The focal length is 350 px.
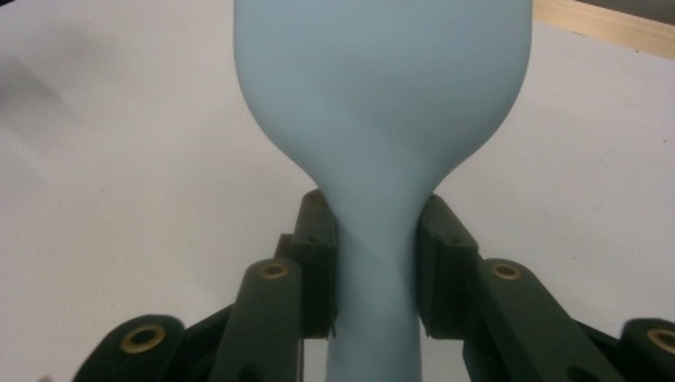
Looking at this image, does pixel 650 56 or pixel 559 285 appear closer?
pixel 559 285

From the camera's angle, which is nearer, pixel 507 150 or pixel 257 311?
pixel 257 311

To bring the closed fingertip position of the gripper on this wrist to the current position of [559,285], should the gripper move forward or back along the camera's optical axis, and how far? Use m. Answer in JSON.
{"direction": "forward", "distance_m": 0.069}

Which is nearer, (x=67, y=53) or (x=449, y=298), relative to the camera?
(x=449, y=298)

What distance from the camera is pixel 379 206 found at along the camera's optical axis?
85mm

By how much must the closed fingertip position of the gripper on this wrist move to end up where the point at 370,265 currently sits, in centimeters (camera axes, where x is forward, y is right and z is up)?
(-2.8, -0.1, -1.2)

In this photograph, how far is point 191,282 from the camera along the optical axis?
19.9 centimetres

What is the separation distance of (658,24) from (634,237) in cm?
29.1

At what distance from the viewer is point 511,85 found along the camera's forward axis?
8.2 cm

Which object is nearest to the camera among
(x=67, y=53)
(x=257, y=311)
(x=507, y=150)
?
(x=257, y=311)

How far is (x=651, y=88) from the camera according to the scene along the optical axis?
259 mm

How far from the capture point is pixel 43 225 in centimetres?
22.7

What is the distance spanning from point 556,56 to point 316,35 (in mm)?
298

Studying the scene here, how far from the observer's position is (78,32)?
0.362m

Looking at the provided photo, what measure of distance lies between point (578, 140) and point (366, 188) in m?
0.221

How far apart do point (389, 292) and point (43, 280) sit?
0.225 meters

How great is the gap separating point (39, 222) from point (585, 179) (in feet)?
1.171

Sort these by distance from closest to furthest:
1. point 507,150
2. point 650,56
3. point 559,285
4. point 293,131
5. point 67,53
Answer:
point 293,131, point 559,285, point 507,150, point 650,56, point 67,53

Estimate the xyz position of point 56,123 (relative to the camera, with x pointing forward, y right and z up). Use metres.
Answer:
(0.285, -0.232, 0.056)

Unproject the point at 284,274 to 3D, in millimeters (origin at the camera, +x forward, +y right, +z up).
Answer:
(69, -10, -17)

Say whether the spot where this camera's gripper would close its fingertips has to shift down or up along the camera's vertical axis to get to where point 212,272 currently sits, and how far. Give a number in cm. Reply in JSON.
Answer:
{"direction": "down", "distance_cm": 4.1}

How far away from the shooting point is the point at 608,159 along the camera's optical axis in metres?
0.224

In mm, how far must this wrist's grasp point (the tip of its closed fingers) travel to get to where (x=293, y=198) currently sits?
120

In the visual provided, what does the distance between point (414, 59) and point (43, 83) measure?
14.98 inches

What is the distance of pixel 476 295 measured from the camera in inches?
2.70

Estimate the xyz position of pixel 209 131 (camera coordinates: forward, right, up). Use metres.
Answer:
(0.267, -0.099, 0.046)

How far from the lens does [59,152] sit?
0.265 meters
